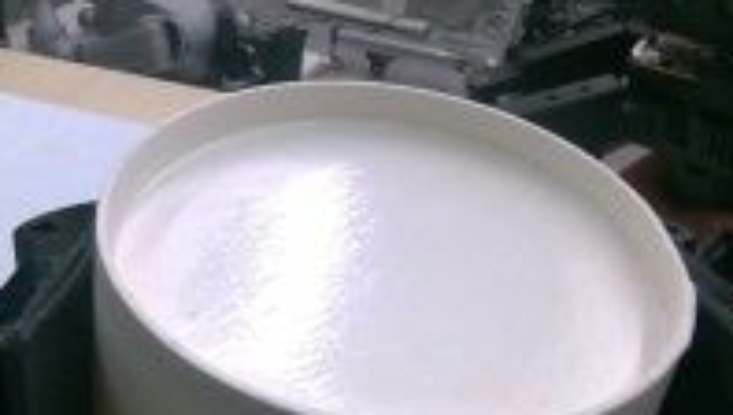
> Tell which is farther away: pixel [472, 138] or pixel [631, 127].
pixel [631, 127]
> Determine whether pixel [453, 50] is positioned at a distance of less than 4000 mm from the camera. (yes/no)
Yes
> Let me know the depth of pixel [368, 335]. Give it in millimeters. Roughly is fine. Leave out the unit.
77
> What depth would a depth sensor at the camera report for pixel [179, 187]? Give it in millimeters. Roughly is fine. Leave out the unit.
90
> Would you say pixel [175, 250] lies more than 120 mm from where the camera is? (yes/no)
No
